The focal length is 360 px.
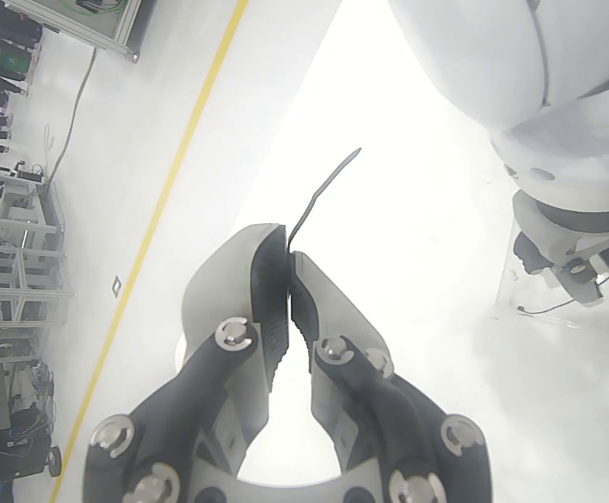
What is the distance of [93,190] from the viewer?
3.033 metres

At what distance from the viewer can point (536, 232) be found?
20.1 centimetres

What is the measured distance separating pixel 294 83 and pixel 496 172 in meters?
1.369

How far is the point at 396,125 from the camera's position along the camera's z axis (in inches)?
16.78

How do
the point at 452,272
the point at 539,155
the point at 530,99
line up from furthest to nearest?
the point at 452,272 → the point at 539,155 → the point at 530,99

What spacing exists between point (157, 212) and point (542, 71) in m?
2.371

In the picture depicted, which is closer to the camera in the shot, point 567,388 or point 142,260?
point 567,388

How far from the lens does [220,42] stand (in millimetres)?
1953

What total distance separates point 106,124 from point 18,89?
118.71 inches

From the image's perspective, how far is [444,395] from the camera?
355 mm

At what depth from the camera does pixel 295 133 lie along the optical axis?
0.532 meters

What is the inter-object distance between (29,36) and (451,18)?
6349 mm

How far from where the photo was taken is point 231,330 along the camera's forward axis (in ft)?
0.305

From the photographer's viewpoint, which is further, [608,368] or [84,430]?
[84,430]

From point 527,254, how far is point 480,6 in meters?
0.198

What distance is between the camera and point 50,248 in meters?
3.542

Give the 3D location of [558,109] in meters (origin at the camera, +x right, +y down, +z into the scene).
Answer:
(0.079, -0.044, 0.111)

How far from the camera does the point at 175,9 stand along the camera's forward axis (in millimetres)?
2380

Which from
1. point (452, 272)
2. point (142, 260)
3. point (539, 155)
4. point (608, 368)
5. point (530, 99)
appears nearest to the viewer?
point (530, 99)

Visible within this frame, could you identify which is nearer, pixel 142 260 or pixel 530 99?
pixel 530 99

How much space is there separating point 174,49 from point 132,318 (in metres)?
1.822

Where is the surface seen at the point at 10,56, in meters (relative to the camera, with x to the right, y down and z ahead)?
(-3.958, -2.631, 4.440)

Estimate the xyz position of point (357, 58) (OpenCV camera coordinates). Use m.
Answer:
(0.071, -0.257, 0.475)
